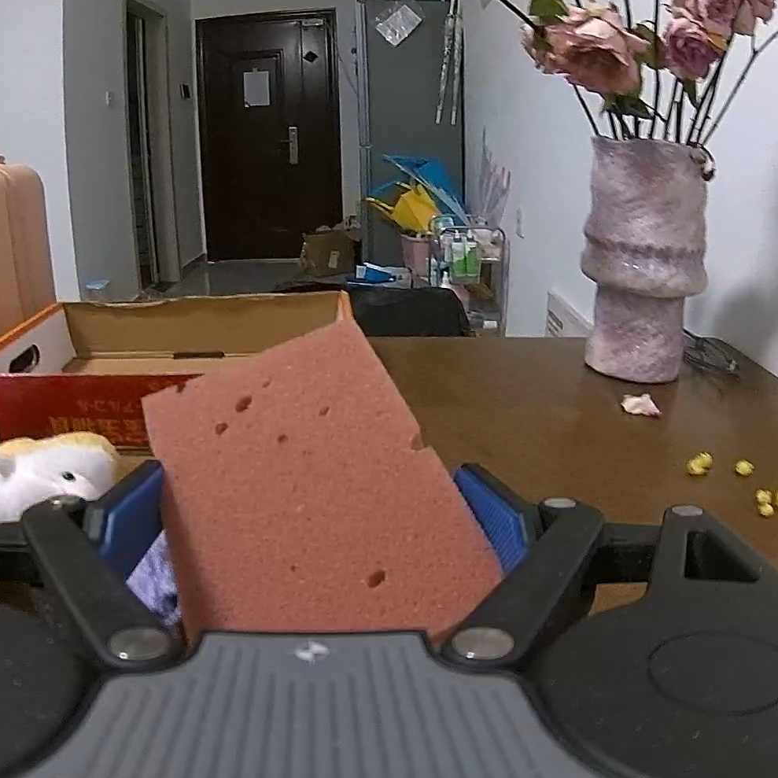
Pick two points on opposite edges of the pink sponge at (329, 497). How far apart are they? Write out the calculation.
Physical size ≈ 6.2 cm
Edge pixels: (174, 573), (431, 449)
Apparent size = √((431 − 174)² + (573 − 449)²) = 285 px
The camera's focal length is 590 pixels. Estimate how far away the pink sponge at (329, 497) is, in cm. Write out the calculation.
Distance = focal length × physical size ÷ apparent size = 590 × 6.2 ÷ 285 = 12.8 cm
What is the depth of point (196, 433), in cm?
14.3
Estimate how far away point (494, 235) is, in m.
1.957
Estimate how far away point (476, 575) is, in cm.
10.2
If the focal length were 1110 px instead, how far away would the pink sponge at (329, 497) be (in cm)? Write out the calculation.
Distance = focal length × physical size ÷ apparent size = 1110 × 6.2 ÷ 285 = 24.1 cm
